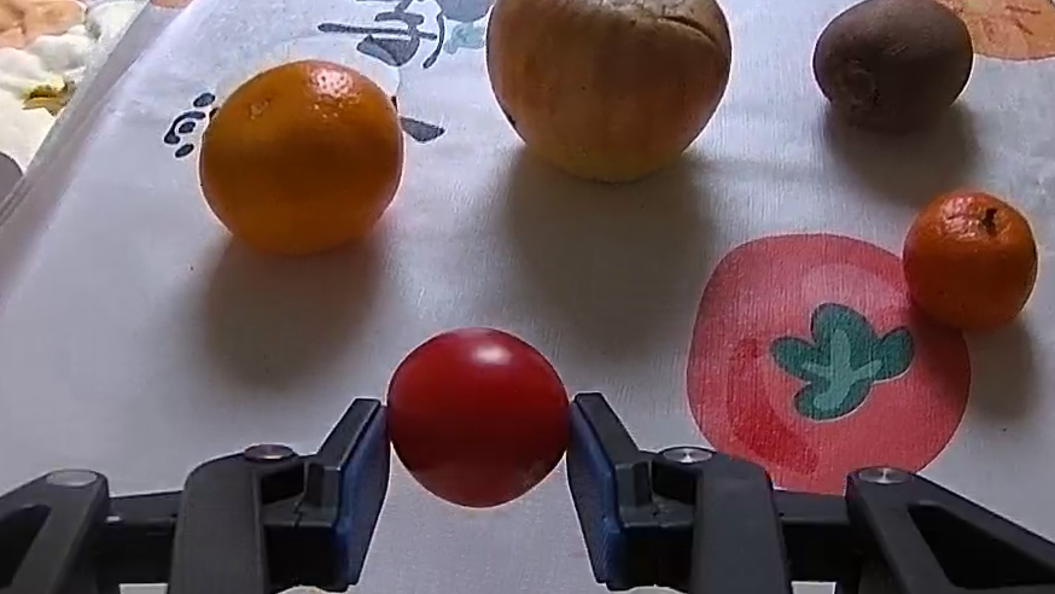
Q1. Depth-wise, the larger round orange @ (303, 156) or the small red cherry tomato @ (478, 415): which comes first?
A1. the small red cherry tomato

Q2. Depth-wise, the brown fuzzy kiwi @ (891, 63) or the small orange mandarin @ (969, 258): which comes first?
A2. the small orange mandarin

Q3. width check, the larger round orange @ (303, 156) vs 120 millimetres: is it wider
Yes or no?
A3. no

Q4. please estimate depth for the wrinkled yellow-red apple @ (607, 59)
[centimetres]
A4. approx. 24 centimetres

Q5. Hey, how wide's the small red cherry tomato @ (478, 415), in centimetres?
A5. approx. 3 centimetres

